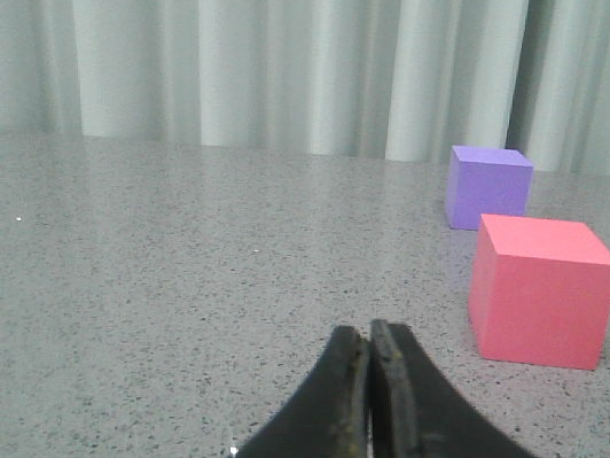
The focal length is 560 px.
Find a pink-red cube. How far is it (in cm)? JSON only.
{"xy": [544, 277], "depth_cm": 27.6}
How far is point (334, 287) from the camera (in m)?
0.359
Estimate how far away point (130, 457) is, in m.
0.215
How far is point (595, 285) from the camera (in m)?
0.275
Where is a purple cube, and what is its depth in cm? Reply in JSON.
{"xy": [487, 178], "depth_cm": 46.6}
